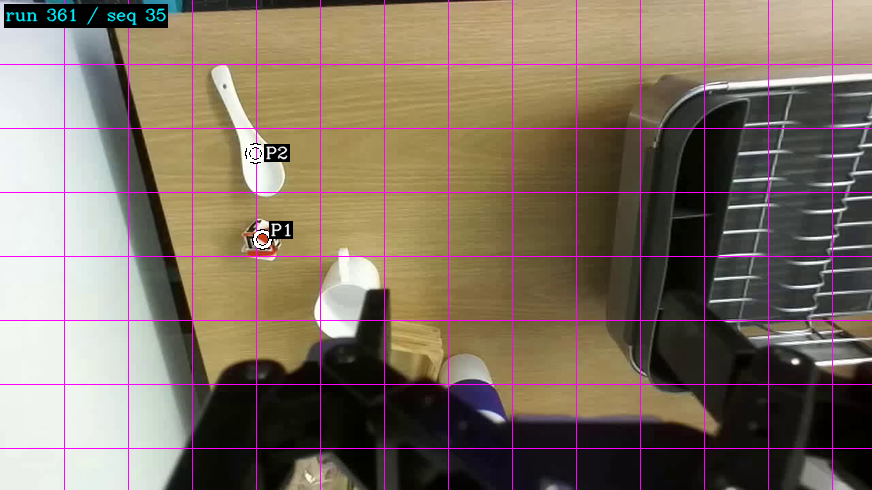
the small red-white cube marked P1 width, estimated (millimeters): 41
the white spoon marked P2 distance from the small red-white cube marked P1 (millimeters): 94
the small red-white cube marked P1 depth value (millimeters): 555
